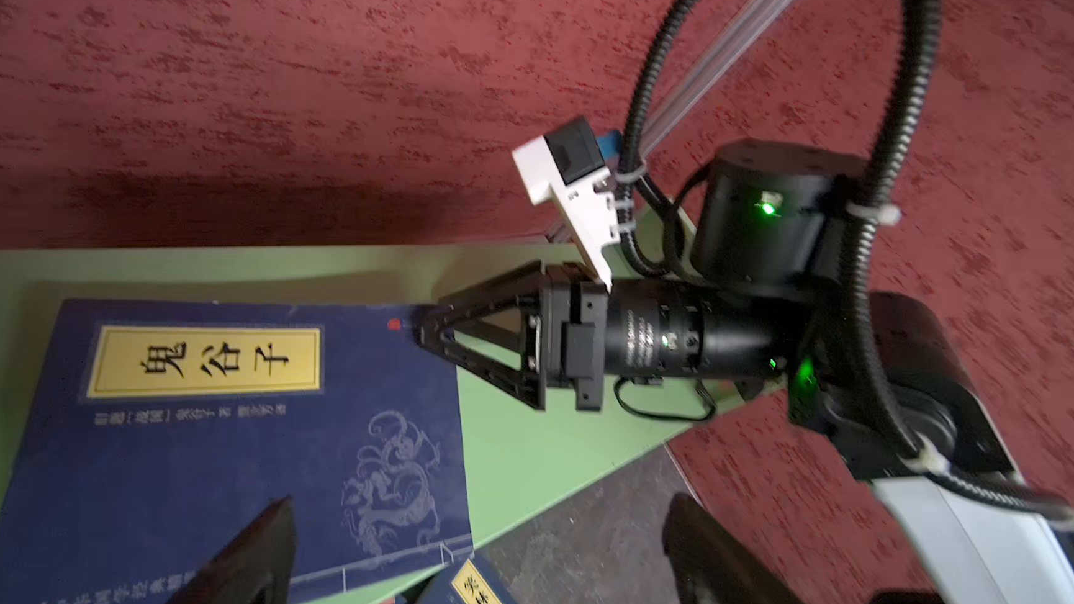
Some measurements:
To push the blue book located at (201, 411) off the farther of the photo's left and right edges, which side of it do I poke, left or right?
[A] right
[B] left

[B]

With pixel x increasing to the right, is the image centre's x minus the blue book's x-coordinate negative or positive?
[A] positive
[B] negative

[A]

